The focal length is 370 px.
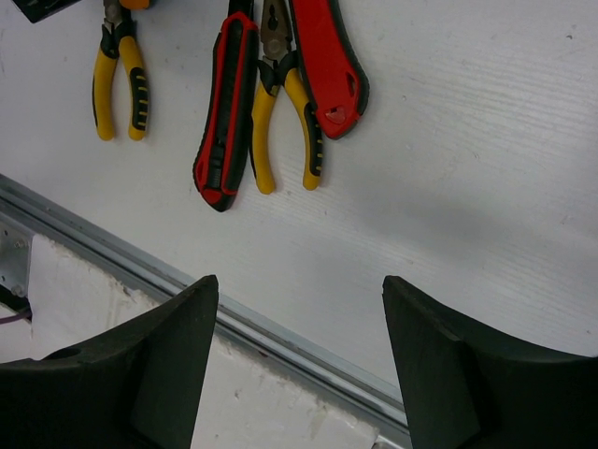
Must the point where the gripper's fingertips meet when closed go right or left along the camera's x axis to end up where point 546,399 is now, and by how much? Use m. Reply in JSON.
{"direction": "right", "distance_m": 0.036}

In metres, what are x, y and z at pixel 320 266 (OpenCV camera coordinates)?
(0.013, 0.030, 0.283)

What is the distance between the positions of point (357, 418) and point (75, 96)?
1.265ft

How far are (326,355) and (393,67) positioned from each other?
21.9 cm

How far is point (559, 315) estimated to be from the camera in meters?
0.226

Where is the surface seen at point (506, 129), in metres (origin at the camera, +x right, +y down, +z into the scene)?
(0.122, -0.059, 0.219)

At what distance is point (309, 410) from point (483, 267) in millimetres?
181

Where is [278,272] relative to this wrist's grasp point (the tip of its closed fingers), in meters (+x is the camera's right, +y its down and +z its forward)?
(-0.018, 0.014, 0.150)

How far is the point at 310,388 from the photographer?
0.303 m

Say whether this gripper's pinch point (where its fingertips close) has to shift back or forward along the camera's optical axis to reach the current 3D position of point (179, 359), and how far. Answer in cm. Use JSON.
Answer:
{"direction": "back", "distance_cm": 4.5}

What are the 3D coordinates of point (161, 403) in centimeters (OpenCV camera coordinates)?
(-3.5, 4.4, 9.0)

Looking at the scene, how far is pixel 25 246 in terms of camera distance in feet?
1.338

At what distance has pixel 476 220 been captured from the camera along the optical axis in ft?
0.770

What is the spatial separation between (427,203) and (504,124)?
6.5 centimetres

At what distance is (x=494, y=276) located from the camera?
0.777ft

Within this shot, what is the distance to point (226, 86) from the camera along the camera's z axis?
27.1cm

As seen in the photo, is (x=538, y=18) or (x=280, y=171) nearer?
(x=538, y=18)

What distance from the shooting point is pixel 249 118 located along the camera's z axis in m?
0.274

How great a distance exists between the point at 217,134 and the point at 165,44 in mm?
94

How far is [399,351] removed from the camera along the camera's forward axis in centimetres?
12.5

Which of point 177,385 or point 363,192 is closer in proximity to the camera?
point 177,385

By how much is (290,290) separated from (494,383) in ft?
0.788

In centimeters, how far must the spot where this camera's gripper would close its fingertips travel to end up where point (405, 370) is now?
5.2

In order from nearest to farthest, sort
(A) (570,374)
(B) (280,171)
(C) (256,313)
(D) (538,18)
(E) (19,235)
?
(A) (570,374) → (D) (538,18) → (B) (280,171) → (C) (256,313) → (E) (19,235)

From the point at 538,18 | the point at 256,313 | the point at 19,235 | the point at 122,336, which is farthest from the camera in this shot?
the point at 19,235

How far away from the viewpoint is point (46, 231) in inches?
15.69

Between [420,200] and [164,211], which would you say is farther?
[164,211]
